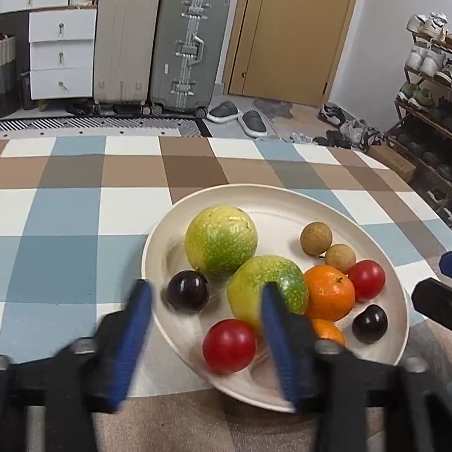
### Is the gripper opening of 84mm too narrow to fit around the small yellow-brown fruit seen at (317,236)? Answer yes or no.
no

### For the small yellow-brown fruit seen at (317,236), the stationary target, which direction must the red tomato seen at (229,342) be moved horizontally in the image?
right

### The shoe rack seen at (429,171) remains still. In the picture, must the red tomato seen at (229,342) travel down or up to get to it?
up

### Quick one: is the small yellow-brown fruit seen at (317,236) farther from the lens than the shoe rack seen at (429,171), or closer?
closer

